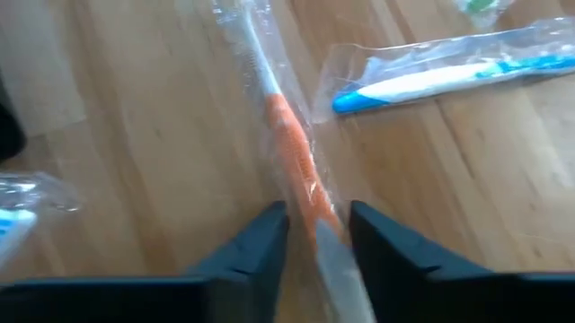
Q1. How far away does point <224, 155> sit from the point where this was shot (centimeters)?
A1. 8.3 cm.

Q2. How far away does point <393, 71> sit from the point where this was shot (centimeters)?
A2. 9.6 cm.

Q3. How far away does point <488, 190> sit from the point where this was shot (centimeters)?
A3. 10.3 cm.

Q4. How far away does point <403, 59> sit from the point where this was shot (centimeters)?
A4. 9.9 cm.

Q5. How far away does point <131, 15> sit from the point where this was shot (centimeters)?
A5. 8.2 cm.

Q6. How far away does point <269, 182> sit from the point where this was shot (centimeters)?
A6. 8.7 cm.

